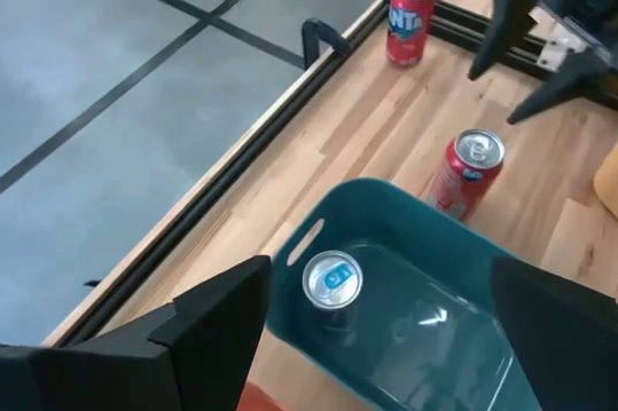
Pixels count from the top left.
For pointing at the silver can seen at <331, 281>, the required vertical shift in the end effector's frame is down.
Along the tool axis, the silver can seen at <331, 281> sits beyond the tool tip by 18.3 centimetres.
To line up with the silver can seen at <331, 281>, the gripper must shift left.
